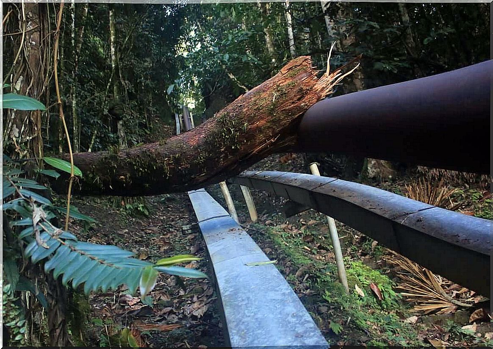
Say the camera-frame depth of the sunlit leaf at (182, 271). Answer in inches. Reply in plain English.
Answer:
Measured from the camera, the sunlit leaf at (182, 271) is 39.6 inches away.
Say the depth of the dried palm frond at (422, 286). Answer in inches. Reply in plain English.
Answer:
Measured from the camera, the dried palm frond at (422, 286) is 108.8 inches away.
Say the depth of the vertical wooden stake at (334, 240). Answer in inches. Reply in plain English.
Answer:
Measured from the camera, the vertical wooden stake at (334, 240) is 114.6 inches away.
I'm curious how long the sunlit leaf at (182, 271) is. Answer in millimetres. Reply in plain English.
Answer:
The real-world length of the sunlit leaf at (182, 271) comes to approximately 132 millimetres.
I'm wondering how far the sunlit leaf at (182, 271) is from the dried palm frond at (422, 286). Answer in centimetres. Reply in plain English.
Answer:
The segment joining the dried palm frond at (422, 286) and the sunlit leaf at (182, 271) has a length of 229.1 centimetres.
